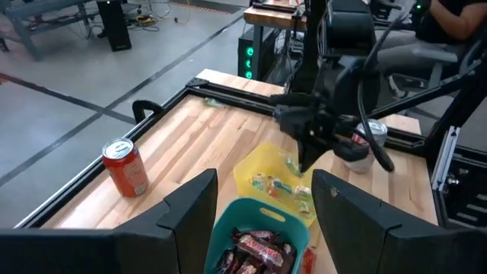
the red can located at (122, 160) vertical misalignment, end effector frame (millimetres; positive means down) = 136
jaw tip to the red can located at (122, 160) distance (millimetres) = 416
